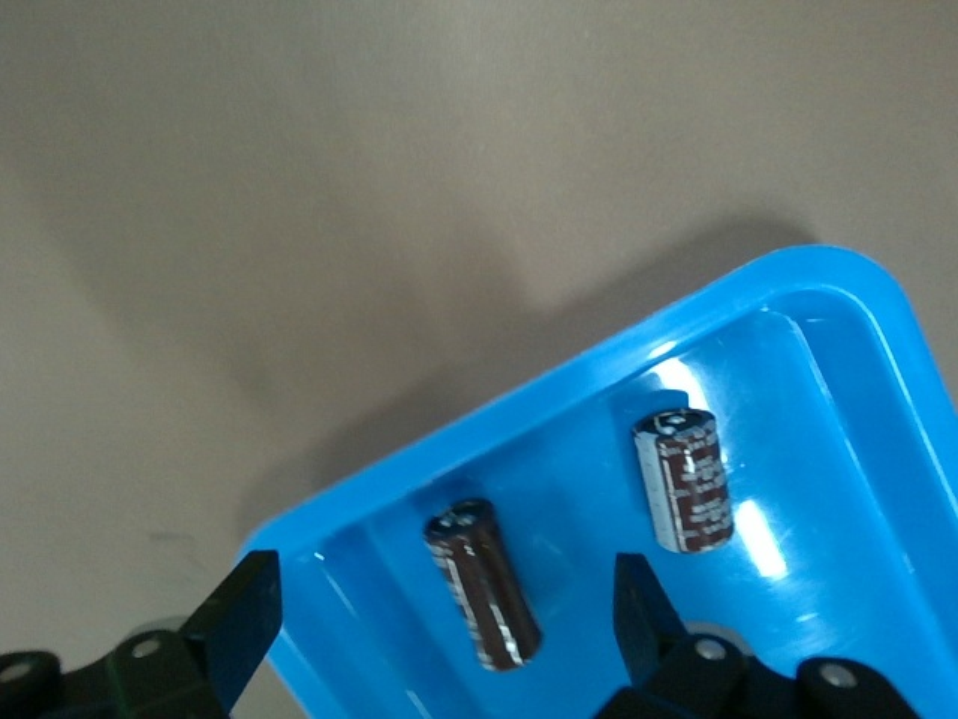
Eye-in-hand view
> Where's the blue tray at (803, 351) relative to you, gripper frame, all three ways? (Unit: cm)
Estimate: 13.0 centimetres to the right, 6.3 centimetres up and 5.9 centimetres forward.
> how much further forward from the gripper tips to the brown electrolytic capacitor at (464, 538)
(Unit: cm)
It's 4.8 centimetres.
